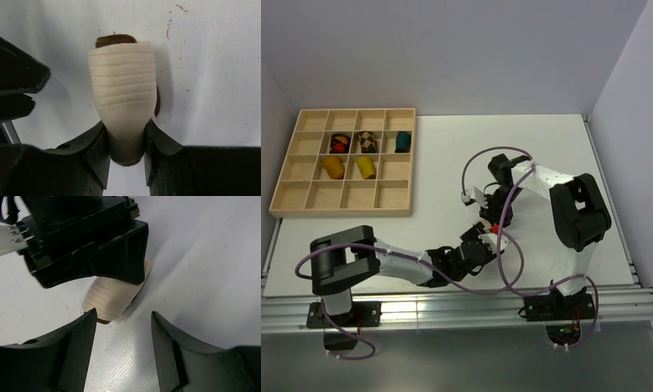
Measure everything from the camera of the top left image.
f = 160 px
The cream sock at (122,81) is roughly 1.7in across.
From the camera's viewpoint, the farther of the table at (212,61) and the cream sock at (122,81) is the table.
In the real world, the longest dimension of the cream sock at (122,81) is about 3.7in.
